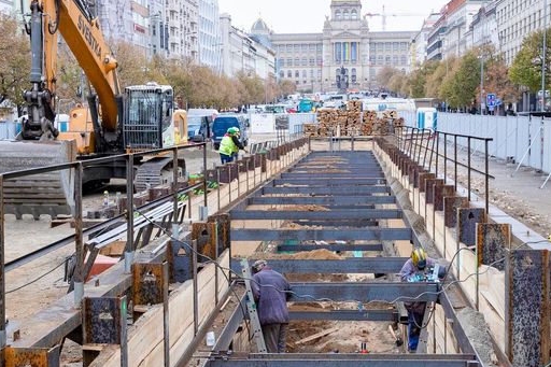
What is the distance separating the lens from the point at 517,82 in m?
59.0

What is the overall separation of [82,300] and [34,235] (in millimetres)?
12568

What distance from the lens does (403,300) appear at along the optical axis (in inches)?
401

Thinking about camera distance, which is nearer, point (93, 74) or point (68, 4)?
point (68, 4)

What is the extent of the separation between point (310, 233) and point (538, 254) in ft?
21.8

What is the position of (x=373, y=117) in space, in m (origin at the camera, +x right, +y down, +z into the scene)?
(6.11, -4.07, 49.88)

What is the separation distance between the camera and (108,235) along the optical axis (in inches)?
327

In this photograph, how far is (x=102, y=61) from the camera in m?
23.3

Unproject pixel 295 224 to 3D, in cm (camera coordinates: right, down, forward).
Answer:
(50, 102, 2008)

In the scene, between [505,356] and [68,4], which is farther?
[68,4]

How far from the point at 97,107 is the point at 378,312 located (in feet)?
55.3

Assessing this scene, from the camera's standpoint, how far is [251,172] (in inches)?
773

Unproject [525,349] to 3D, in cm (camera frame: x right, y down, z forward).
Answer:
(214, 142, 683)

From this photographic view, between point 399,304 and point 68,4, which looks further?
point 68,4

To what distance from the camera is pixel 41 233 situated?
18073mm

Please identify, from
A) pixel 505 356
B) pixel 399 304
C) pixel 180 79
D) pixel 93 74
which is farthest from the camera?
pixel 180 79

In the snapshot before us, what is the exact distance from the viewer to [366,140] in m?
46.6

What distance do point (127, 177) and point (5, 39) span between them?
1513 inches

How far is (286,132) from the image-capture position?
7224 cm

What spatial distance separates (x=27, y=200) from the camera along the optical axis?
53.1 feet

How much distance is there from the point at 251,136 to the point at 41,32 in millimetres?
55731

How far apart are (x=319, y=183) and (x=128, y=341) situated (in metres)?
16.5

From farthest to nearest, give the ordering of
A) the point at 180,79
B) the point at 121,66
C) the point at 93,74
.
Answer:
the point at 180,79 > the point at 121,66 > the point at 93,74
